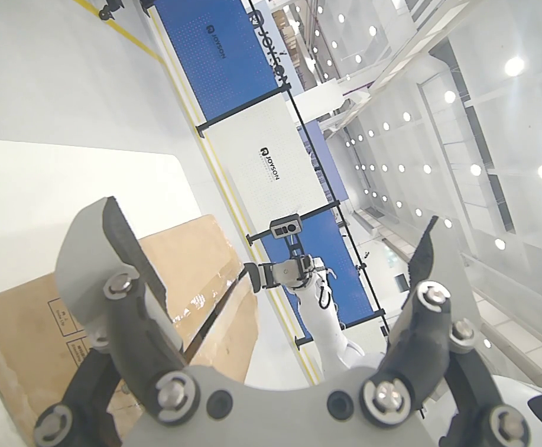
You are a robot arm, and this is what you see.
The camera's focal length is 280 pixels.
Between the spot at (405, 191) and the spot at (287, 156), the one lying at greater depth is the spot at (405, 191).
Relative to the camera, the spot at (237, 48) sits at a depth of 2.9 metres.
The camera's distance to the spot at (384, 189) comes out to 7.0 metres.
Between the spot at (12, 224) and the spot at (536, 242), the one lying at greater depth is the spot at (536, 242).
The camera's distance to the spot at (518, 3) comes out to 3.2 metres.
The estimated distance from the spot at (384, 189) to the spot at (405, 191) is 0.5 metres.
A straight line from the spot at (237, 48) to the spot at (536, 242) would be 5.4 metres long.
